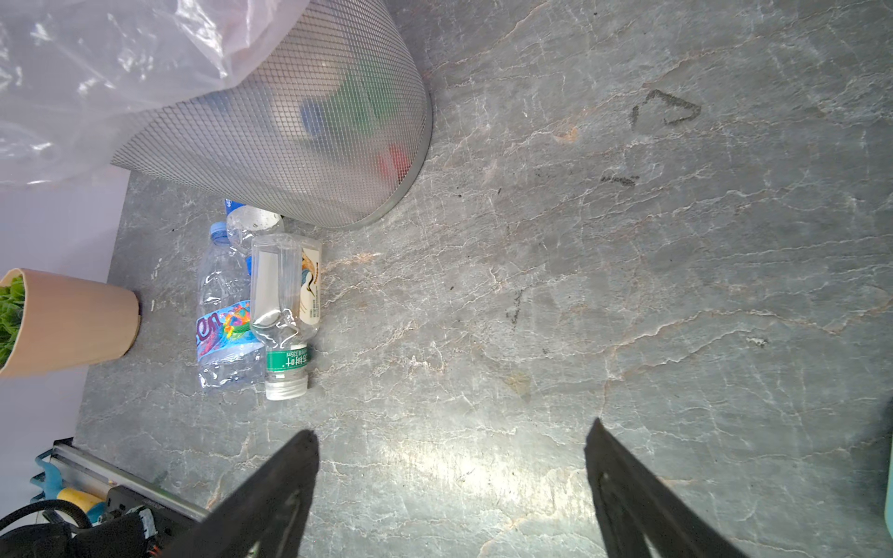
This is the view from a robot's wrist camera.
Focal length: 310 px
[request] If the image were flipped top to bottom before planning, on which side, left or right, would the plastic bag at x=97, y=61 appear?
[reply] left
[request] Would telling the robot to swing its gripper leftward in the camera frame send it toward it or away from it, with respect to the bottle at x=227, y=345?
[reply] toward it
